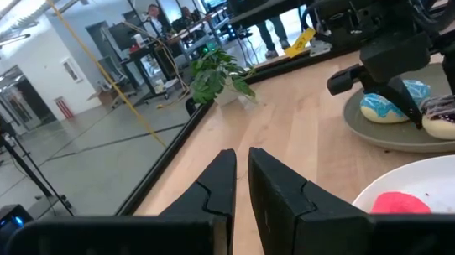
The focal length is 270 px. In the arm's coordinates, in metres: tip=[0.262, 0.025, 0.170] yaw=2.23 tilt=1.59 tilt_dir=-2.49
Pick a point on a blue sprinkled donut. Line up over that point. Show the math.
Blue sprinkled donut: pixel (387, 106)
Spot straight below the gripper: below the picture
Error right in the picture ≈ 0.174 m
Error up in the picture ≈ 0.237 m
Picture right, in the arm's axes = (cos(yaw), sin(yaw)) = (cos(2.23), sin(2.23)) = (-0.612, 0.790)
Picture up, in the arm's axes = (-sin(yaw), cos(yaw)) = (-0.790, -0.612)
Move = error right × picture right + error up × picture up = 0.174 × (-0.612, 0.790) + 0.237 × (-0.790, -0.612) = (-0.294, -0.008) m
Goal = tip + move = (0.262, 0.025) + (-0.294, -0.008) = (-0.032, 0.017) m
Length of the move = √((-0.294)² + (-0.008)²) = 0.294 m
Lined up to begin with (within 0.02 m)? 0.294 ≥ 0.02, so no
